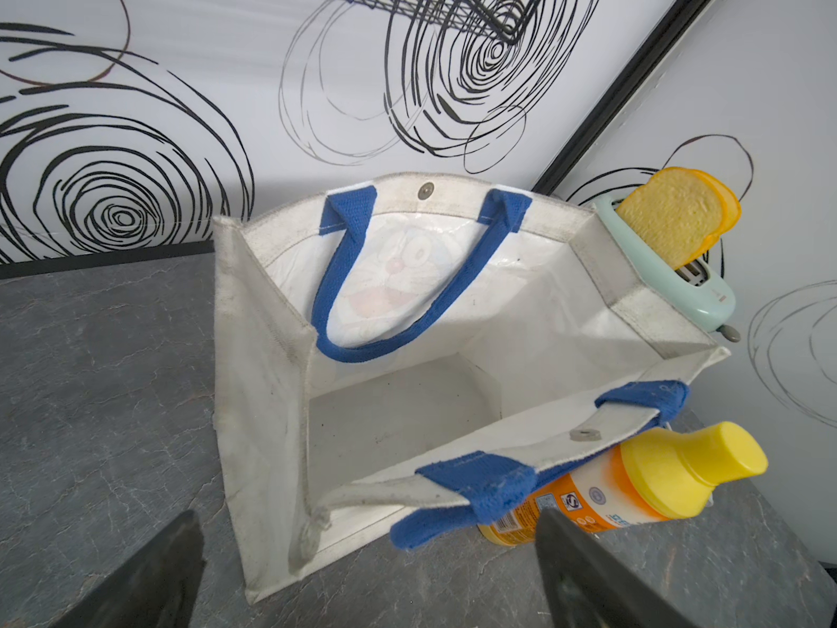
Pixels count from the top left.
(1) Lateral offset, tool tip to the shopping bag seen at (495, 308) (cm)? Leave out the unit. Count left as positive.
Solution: -14.1
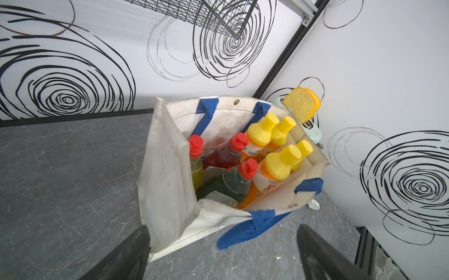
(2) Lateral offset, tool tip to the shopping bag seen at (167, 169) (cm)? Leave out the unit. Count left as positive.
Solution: 7.6
